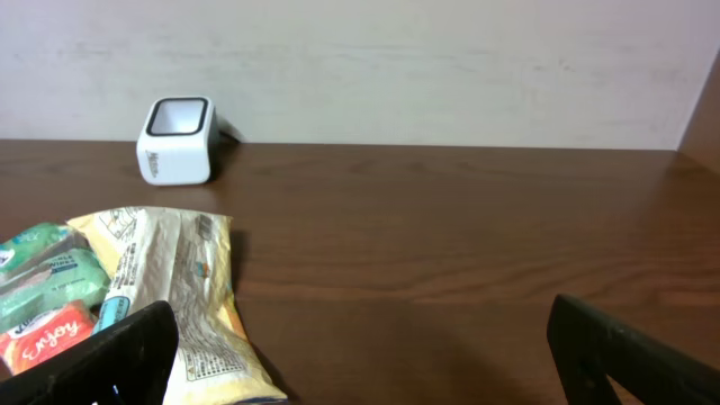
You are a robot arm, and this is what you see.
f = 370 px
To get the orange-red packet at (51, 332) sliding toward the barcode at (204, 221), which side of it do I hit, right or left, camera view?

Left

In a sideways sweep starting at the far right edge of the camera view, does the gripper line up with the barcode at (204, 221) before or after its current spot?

After

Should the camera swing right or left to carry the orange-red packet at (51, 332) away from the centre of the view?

Right

